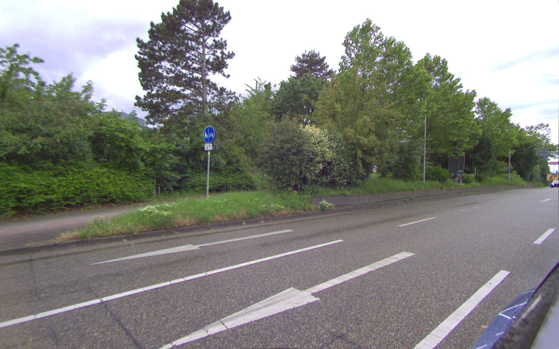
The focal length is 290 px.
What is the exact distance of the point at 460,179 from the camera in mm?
26480

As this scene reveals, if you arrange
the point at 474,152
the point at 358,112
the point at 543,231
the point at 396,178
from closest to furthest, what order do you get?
1. the point at 543,231
2. the point at 358,112
3. the point at 396,178
4. the point at 474,152

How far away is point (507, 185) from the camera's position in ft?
122

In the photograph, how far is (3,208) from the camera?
9.15m

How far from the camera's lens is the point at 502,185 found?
35.4 metres

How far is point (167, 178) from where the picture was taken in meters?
17.8

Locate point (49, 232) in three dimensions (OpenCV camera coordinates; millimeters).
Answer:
(-5361, 1409, 6850)

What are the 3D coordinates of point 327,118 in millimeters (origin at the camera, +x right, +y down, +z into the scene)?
(3145, -3084, 17536)

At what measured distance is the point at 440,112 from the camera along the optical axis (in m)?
22.5

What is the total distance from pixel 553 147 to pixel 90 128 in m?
83.3

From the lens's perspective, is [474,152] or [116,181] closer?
[116,181]

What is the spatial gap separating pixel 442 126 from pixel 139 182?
2377 centimetres

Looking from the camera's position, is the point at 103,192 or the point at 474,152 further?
the point at 474,152

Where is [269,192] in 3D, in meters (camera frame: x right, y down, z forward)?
(-0.26, 0.89, 12.38)

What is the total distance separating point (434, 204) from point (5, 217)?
18259mm

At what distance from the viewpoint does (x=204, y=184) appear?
17.9m

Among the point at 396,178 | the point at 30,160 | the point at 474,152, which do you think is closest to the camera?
the point at 30,160

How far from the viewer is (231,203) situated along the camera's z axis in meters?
9.67

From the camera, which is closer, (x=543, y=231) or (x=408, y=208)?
(x=543, y=231)

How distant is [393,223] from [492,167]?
33.3 meters

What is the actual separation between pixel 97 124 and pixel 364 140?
12.0m

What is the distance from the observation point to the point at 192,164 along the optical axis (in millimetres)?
18707

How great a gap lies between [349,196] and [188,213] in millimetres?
8181
